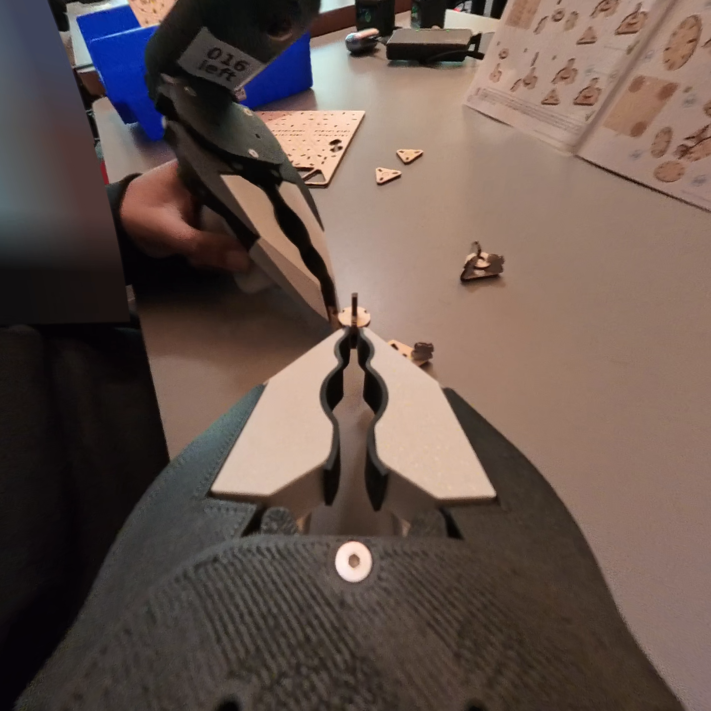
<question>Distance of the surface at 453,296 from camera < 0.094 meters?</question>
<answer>No</answer>
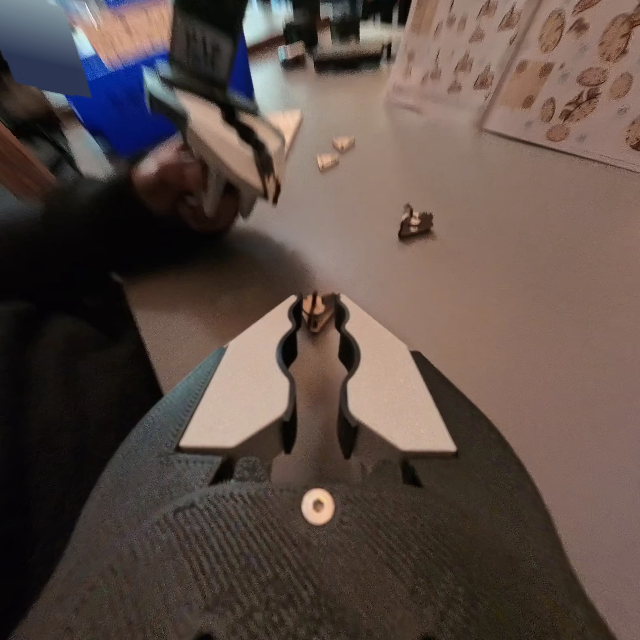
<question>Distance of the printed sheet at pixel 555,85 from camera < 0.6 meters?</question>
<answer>Yes</answer>
